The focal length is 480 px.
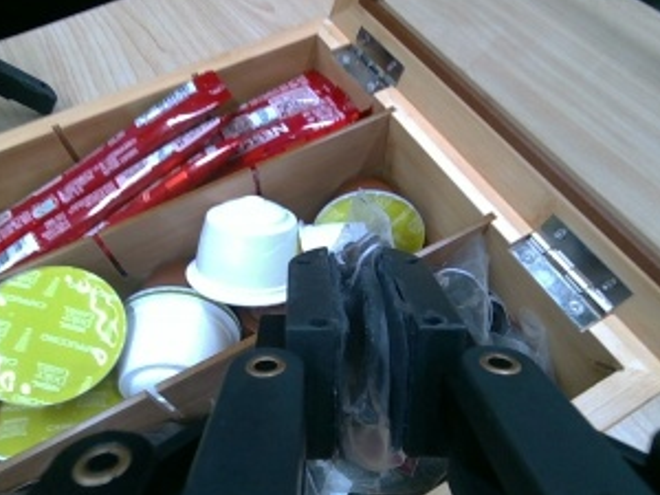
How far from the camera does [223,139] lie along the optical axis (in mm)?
235

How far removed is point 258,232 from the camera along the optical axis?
0.184 m

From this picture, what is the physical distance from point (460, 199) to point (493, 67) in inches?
7.76

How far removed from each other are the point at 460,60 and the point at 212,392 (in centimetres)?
29.4

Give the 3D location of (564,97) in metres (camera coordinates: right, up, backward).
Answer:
(0.159, 0.101, -0.330)

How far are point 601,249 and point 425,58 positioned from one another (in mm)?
111

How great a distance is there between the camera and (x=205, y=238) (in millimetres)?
190

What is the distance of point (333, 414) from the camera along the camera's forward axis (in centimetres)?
7.9

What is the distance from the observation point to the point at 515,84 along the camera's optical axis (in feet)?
1.105

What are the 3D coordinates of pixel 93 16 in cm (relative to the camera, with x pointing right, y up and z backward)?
(-19.6, 19.1, -38.8)

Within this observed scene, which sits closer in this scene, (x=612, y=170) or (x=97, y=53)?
(x=612, y=170)

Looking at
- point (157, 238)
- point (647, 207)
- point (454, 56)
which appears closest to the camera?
point (157, 238)

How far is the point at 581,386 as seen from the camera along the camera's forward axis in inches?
6.90

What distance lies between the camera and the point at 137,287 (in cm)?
21.6

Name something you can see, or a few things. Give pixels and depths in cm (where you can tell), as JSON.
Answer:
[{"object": "green-lidded capsule", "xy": [45, 337], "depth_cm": 16.6}, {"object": "crinkly clear-wrapped packet", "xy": [364, 427]}]

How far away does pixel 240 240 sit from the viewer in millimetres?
183

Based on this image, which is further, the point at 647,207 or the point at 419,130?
the point at 647,207

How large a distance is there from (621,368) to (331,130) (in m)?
0.150
